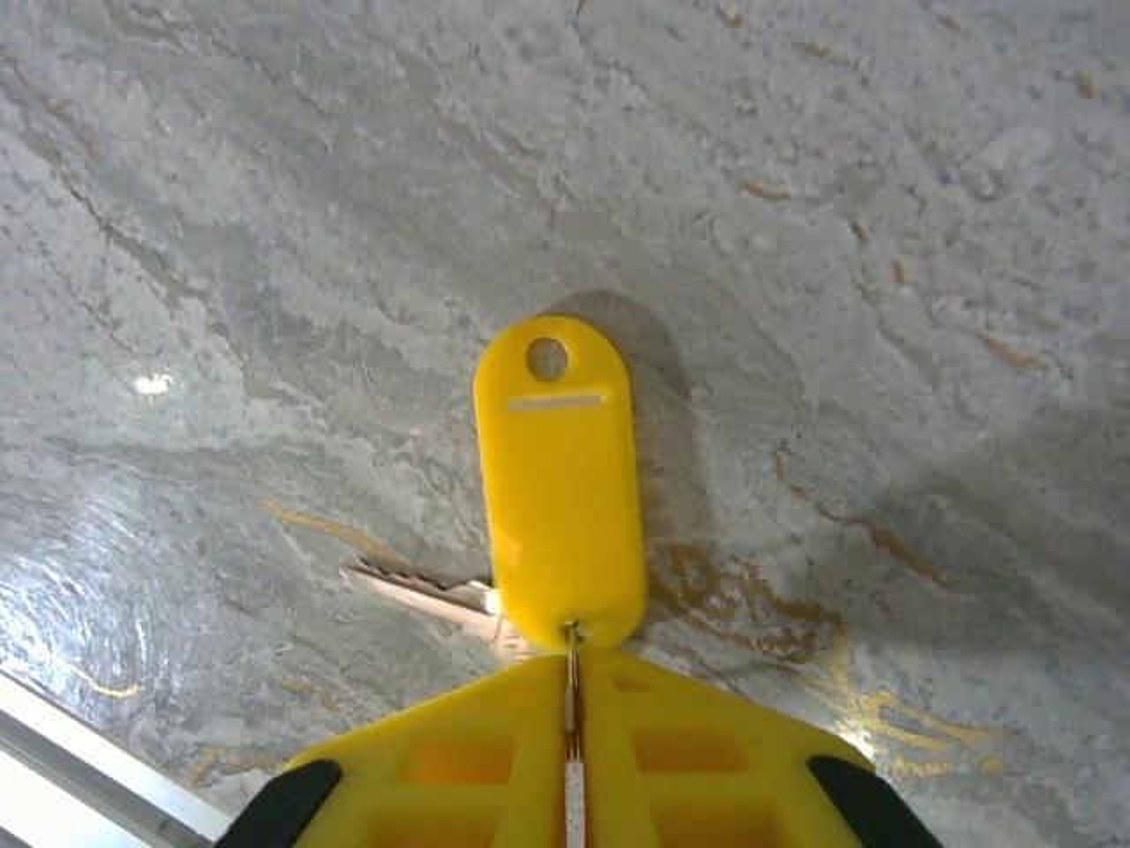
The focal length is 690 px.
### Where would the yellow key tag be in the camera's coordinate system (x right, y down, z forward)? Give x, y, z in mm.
(-1, 7, 94)

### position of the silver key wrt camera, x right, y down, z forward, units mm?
(-23, 26, 109)

